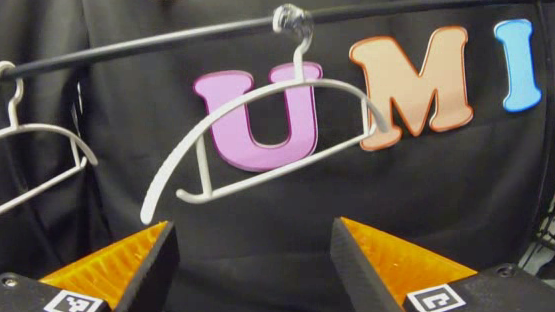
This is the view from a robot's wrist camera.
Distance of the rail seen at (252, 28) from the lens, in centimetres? Approx. 30.2 centimetres.
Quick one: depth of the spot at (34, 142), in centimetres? Approx. 59.0 centimetres.
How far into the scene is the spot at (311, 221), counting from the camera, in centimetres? Approx. 81.2 centimetres.
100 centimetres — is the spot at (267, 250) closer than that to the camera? Yes.
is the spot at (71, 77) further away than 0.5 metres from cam Yes.
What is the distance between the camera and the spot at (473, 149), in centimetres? Approx. 75.6 centimetres.
